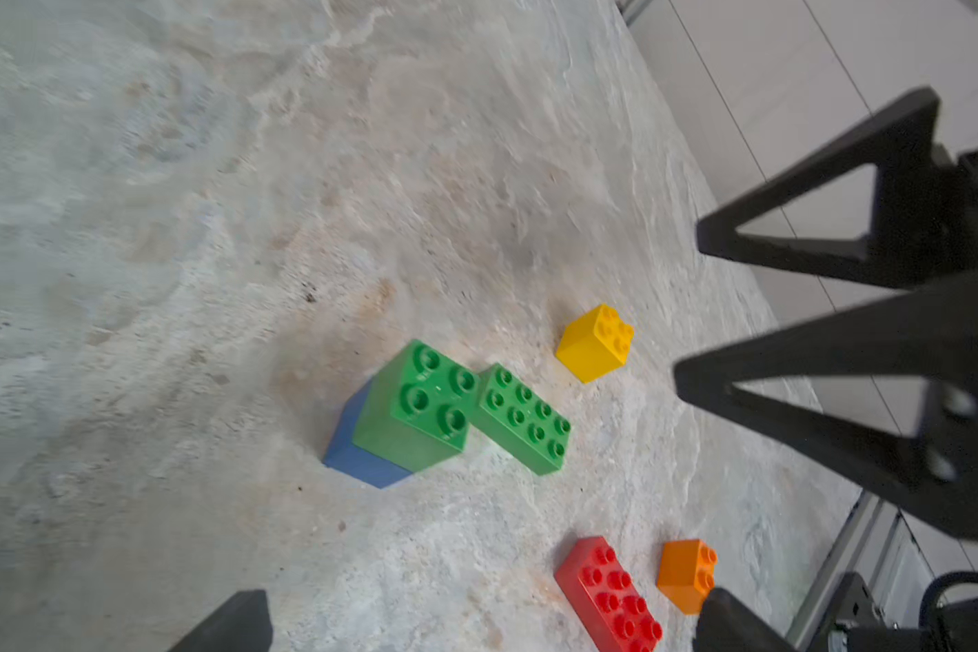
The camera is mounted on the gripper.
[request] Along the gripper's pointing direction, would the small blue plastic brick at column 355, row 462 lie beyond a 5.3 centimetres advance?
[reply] Yes.
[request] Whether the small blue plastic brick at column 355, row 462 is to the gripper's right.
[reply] No.
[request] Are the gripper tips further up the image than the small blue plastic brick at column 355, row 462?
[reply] No.
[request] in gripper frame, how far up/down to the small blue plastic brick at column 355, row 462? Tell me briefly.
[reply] It's 4.1 centimetres down.
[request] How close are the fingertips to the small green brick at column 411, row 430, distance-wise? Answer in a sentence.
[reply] Measured from the fingertips, the small green brick at column 411, row 430 is 7.1 centimetres away.
